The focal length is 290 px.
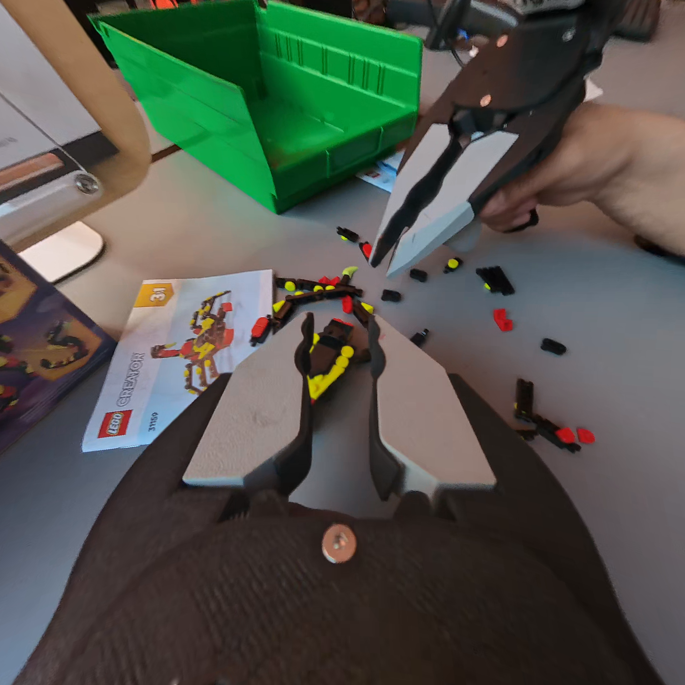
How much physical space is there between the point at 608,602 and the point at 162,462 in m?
0.09

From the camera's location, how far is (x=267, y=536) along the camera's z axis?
0.05 meters

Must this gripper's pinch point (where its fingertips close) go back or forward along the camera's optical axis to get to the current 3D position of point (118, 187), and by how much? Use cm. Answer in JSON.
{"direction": "forward", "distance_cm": 6.0}

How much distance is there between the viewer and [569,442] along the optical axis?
0.535 ft

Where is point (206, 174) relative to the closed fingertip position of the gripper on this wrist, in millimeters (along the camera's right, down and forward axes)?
(-156, -178, 177)

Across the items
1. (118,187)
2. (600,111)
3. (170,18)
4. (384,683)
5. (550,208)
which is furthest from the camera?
(170,18)

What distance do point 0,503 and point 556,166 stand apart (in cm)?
37.1

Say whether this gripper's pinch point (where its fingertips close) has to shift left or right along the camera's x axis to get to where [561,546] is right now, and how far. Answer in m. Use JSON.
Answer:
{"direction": "right", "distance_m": 0.041}

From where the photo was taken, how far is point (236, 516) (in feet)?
0.20

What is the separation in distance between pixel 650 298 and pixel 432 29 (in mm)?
596

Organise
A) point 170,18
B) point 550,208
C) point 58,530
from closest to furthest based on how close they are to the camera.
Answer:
point 58,530, point 550,208, point 170,18

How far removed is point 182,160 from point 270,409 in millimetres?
394

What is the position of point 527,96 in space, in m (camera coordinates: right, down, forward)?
(0.101, -0.134, 0.156)

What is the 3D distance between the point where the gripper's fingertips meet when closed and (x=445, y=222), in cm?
9.0

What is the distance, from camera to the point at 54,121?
182 mm

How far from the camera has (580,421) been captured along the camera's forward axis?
179mm

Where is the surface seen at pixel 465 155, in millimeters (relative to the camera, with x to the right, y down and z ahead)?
(75, -114, 175)

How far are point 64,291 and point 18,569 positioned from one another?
188 millimetres

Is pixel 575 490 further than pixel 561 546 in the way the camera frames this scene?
Yes

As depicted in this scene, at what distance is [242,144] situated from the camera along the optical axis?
0.24m

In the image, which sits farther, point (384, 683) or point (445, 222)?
point (445, 222)

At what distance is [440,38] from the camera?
515 mm

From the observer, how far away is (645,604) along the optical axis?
0.433ft

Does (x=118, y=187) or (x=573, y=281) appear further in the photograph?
(x=573, y=281)

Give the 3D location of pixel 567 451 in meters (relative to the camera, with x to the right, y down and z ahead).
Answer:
(0.133, 0.064, 0.169)

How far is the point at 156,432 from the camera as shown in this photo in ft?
0.54

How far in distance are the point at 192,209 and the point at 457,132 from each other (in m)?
0.25
